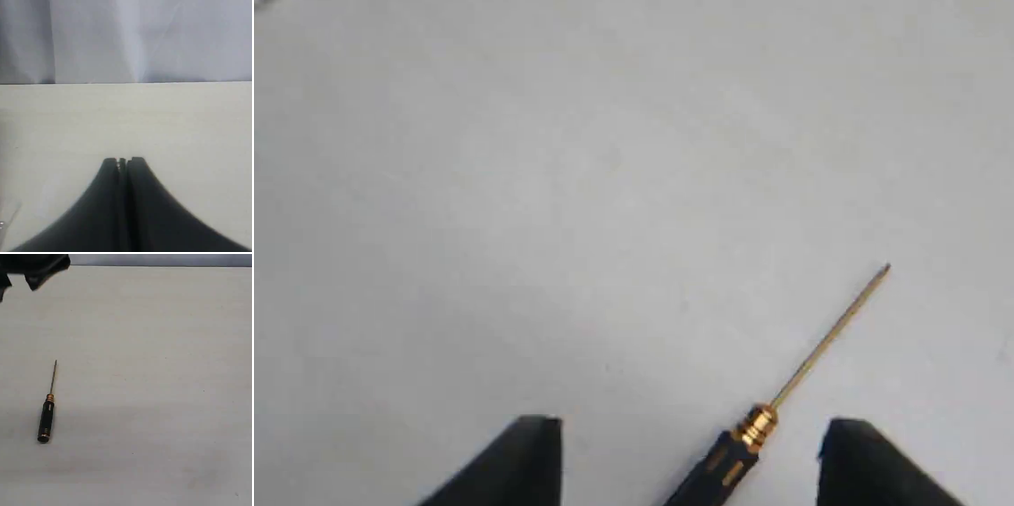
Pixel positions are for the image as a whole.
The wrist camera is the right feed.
Operator: Aligning with the handle at (700, 500). Lateral correction? Vertical correction in m? Roughly is fine. Use signs: + is left and down.
Robot: [-0.01, +0.13]
Operator: what depth is the handle at (700, 500) at
Report lengths in m. Roughly is fine.
Robot: 0.34
